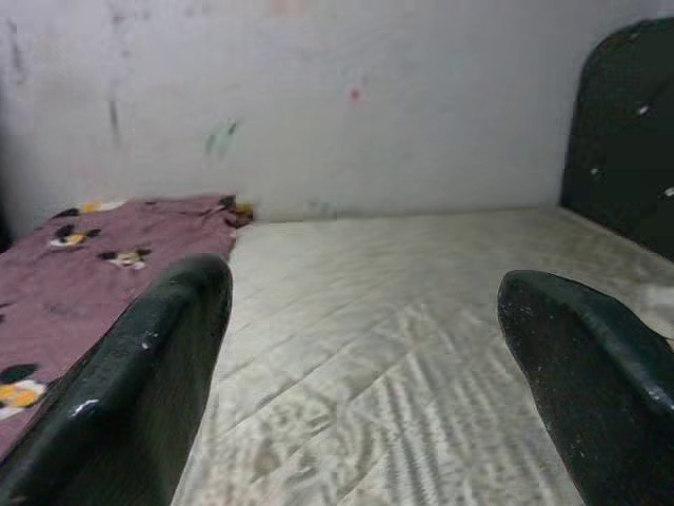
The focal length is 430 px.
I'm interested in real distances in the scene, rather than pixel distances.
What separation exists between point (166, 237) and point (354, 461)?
84.4 cm

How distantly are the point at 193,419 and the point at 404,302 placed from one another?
32.39 inches

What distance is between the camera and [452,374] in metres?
0.672

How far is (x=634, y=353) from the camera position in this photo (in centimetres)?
6.2

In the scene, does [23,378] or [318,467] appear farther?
[23,378]

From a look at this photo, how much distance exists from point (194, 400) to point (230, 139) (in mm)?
1285

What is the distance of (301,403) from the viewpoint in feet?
2.045

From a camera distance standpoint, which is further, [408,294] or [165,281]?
[408,294]

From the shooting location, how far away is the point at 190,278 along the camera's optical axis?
8.3cm

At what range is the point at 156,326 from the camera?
0.221ft

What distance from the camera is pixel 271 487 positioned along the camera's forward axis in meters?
0.495

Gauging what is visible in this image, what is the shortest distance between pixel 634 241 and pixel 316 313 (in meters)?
0.859

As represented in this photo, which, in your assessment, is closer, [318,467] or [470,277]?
[318,467]

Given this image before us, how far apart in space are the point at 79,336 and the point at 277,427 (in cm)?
42.9

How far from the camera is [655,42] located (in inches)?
40.86

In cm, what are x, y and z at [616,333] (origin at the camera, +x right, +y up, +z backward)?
(4.2, -1.3, -6.6)

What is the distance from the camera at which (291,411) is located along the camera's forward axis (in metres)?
0.608

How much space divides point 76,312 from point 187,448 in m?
0.903

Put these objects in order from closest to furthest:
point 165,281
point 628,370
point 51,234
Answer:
point 628,370, point 165,281, point 51,234

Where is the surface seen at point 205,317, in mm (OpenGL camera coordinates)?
(-27, -13, -85)

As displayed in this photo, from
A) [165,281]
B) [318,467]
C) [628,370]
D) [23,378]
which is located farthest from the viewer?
[23,378]

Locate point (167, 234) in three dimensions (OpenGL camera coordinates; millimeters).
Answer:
(-470, 48, -1172)

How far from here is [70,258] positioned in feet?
3.415
